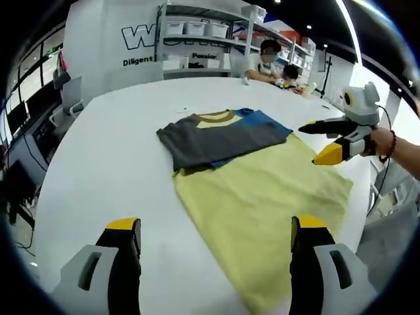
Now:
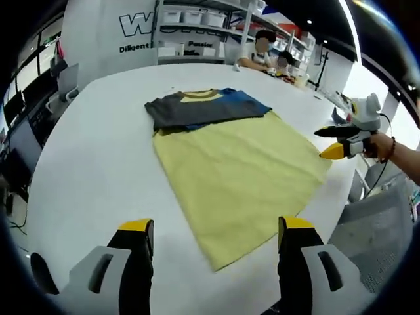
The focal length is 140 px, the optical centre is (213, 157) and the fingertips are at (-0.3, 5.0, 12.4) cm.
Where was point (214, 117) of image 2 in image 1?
[238, 148]
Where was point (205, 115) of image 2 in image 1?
[228, 146]
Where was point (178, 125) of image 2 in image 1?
[201, 163]
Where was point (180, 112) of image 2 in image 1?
[199, 143]
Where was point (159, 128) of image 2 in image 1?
[180, 168]
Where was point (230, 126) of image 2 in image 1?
[257, 158]
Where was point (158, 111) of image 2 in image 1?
[173, 140]
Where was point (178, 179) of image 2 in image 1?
[211, 234]
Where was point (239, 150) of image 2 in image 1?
[269, 187]
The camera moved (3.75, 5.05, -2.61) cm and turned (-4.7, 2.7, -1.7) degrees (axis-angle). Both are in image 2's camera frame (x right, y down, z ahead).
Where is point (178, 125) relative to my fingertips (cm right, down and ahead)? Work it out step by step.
Match in image 1: (201, 163)
Lens distortion: small
Corrected for the turn = (201, 163) rotated by (4.7, -2.7, 1.7) degrees = (194, 151)
Parallax in y = 151 − 125 = 26 px
Pixels from centre = 151 − 157 = -6 px
Depth = (focal length × move down − pixels from centre × move ahead) / parallax = (140 × 5.05 − (-6) × (-2.61)) / 26 = (707 − 15.66) / 26 = 691.34 / 26 = 26.6 cm
Right of the camera ≈ -7.0 cm
Down from the camera ≈ -6.3 cm
From the fingertips = (right, down, depth) − fingertips = (-7.0, -6.3, 26.6) − (-0.3, 5.0, 12.4) = (-6.7, -11.3, 14.2) cm
Is that point where the fingertips would close? no
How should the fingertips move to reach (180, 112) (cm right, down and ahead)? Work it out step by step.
Match in image 1: (199, 143)
Lens distortion: too large to triangulate
Depth by eye ≈ 30.7 cm
Right of the camera ≈ -7.7 cm
Down from the camera ≈ -10.5 cm
From the fingertips = (right, down, depth) − fingertips = (-7.7, -10.5, 30.7) − (-0.3, 5.0, 12.4) = (-7.4, -15.5, 18.3) cm
Is that point where the fingertips would close? no
